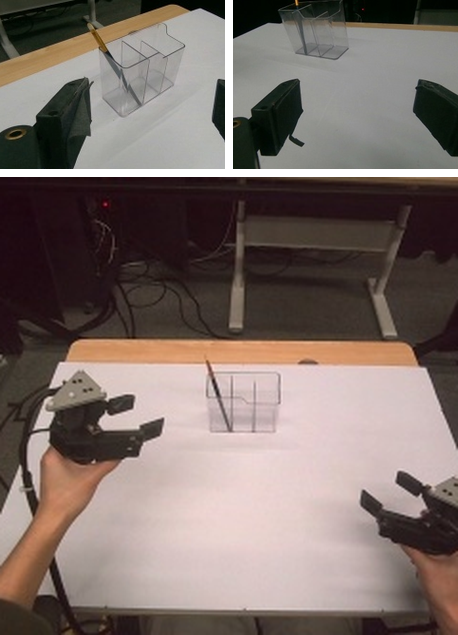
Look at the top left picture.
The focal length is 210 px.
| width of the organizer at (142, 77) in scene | 15 centimeters |
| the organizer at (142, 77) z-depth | 29 centimeters |
